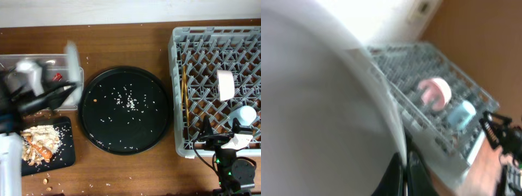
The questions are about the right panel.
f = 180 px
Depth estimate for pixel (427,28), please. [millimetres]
986 millimetres.

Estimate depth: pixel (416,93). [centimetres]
About 61 centimetres from the camera.

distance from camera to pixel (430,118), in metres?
Roughly 0.59 metres from the viewpoint.

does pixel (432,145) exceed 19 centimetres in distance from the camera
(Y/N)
Y

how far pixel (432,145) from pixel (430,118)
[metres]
Estimated: 0.14 metres.

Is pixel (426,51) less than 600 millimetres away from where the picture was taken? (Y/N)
N

